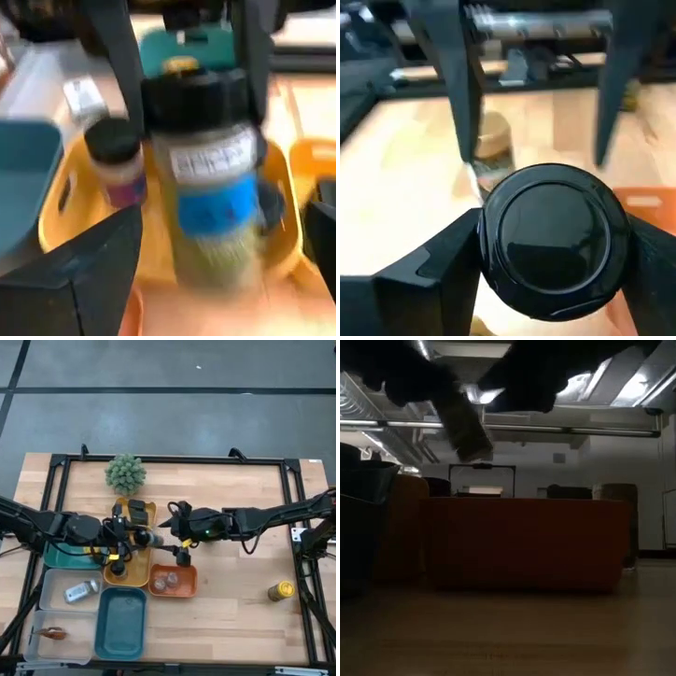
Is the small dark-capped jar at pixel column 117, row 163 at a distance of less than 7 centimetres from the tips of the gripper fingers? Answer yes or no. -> no
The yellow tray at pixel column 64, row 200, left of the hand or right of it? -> left
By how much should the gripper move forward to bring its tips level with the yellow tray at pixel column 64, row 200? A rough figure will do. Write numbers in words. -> fourteen centimetres
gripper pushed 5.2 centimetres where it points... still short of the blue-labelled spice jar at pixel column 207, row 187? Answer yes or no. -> no
